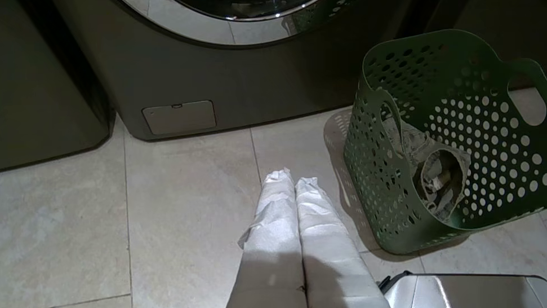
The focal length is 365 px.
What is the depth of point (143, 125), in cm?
90.3
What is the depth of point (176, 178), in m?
0.95
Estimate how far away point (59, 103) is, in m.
0.78
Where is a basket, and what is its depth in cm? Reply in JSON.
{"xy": [457, 138], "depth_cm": 82.5}
